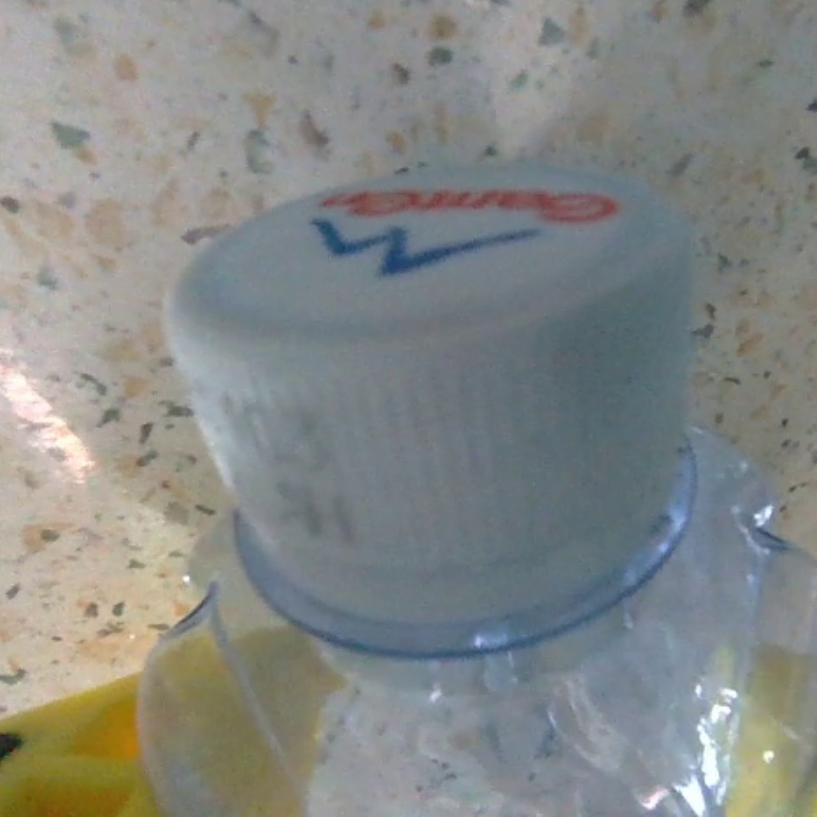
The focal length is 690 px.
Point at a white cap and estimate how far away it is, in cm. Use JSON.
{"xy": [430, 360], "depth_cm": 6.1}
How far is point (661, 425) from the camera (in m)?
0.081
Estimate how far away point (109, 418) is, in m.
0.073
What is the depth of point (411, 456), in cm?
6.6
